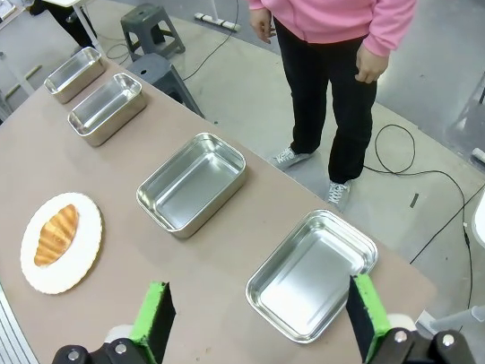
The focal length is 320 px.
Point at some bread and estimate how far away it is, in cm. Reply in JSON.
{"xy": [58, 231], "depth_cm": 57.2}
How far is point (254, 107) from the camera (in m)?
1.939
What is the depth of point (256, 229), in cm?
55.4
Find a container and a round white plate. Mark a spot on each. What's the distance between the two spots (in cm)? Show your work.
Container: at (298, 290), depth ≈ 49.5 cm
Round white plate: at (55, 278), depth ≈ 55.2 cm
Gap in the image plane ≈ 45.8 cm
Depth gap = 55.2 - 49.5 = 5.7 cm
Total distance = √(gap in the image plane² + depth gap²) = √(45.8² + 5.7²) = 46.2 cm
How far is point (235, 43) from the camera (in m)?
2.272
